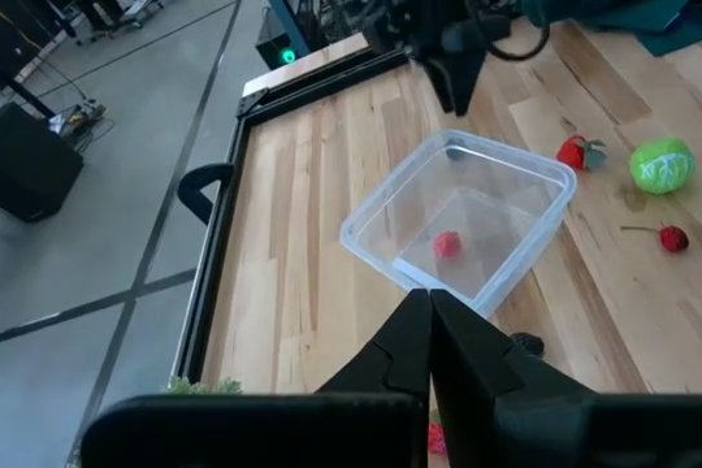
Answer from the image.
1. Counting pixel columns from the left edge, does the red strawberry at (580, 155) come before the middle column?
no
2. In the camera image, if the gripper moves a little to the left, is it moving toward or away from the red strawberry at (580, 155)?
away from
